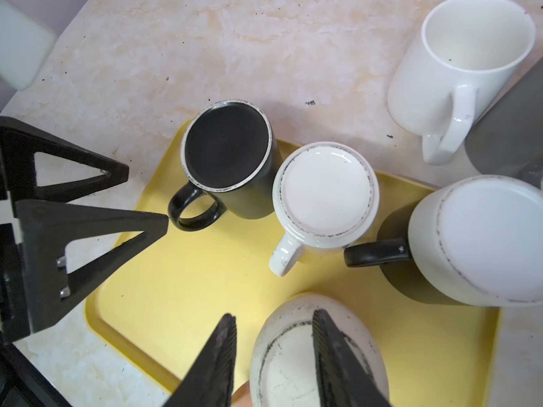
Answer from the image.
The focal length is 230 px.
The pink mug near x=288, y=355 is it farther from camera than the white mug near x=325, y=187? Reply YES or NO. NO
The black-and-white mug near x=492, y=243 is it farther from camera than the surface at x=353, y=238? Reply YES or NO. NO
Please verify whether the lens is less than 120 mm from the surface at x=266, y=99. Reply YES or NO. NO
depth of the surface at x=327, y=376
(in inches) 3.0
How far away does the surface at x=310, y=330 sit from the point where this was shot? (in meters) 0.141
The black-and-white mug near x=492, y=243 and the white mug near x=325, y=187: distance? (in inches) 4.0
